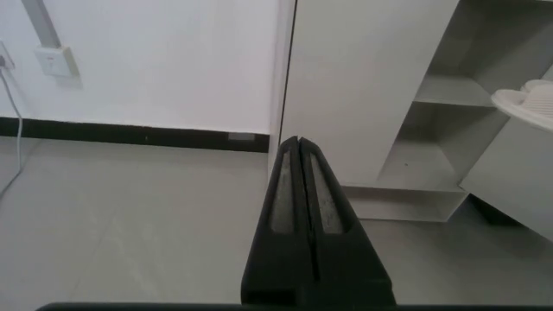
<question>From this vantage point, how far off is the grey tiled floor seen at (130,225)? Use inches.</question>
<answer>28.1</answer>
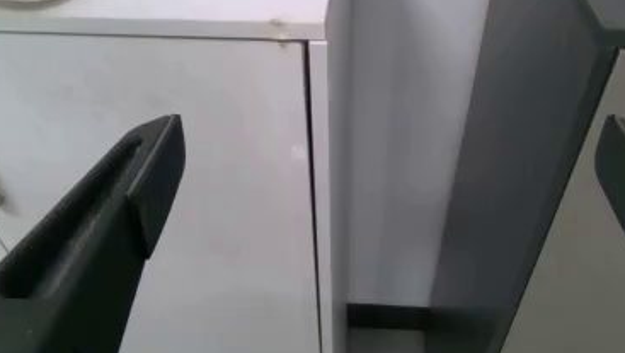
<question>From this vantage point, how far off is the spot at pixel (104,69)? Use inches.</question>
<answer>14.8</answer>
